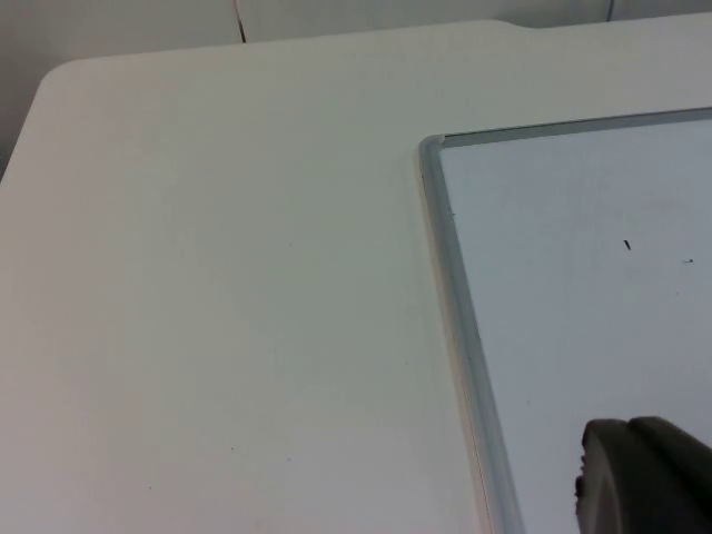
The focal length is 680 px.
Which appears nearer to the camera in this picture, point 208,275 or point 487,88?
point 208,275

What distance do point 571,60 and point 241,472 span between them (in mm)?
505

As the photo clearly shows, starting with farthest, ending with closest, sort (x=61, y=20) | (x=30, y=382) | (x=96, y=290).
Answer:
(x=61, y=20), (x=96, y=290), (x=30, y=382)

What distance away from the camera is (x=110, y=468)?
1.343ft

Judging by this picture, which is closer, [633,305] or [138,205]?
[633,305]

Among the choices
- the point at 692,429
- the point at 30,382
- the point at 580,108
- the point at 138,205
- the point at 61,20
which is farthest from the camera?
the point at 61,20

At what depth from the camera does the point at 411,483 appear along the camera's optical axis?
1.289 ft

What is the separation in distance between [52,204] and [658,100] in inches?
21.04

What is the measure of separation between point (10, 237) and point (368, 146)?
302 millimetres

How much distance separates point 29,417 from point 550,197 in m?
0.403

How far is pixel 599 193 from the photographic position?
1.768 feet

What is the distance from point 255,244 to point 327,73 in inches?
9.37

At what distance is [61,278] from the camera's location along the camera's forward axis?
514 millimetres

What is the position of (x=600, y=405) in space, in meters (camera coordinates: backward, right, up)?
(-0.417, 0.146, -0.077)

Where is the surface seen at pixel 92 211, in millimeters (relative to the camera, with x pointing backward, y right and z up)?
(-562, -218, 55)

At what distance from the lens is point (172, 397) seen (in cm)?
44.0

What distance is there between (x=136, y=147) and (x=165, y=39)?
0.159 m

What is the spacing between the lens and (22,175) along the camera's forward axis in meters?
0.599

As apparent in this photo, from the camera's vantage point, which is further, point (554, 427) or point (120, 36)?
point (120, 36)

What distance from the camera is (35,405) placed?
441mm

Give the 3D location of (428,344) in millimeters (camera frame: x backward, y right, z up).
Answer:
(-456, 46, -44)

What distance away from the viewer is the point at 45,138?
2.077ft

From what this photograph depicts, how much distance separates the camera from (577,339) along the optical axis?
1.473 ft
